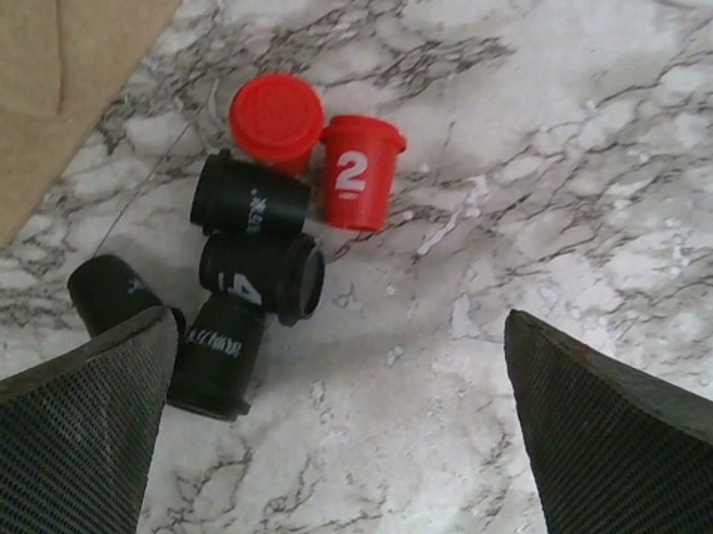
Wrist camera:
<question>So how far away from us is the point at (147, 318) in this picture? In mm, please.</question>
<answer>135 mm</answer>
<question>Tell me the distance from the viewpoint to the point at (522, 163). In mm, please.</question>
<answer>261 mm</answer>
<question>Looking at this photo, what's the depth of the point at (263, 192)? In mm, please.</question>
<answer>223 mm</answer>
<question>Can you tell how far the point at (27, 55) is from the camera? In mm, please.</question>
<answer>231 mm</answer>
